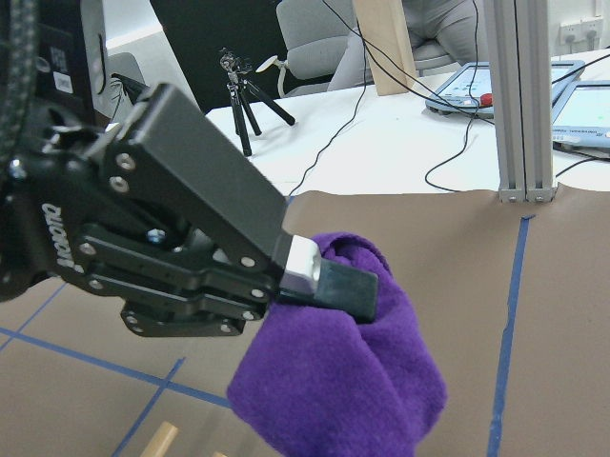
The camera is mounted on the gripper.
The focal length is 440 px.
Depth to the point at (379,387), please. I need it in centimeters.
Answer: Approx. 17 cm.
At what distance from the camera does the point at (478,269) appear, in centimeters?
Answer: Approx. 55 cm.
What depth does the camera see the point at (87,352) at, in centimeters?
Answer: Approx. 69 cm.
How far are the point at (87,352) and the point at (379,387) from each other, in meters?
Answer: Approx. 0.65 m.
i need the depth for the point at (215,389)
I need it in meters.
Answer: Approx. 0.55 m.
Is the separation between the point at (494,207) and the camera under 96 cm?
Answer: Yes.
